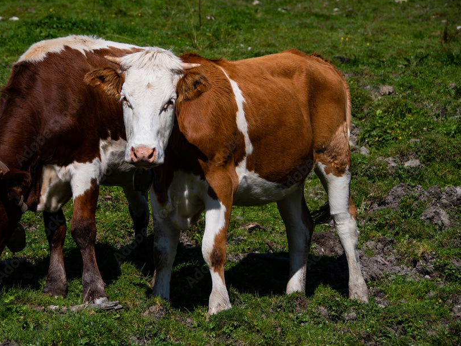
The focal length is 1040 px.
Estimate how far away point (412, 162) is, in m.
17.719
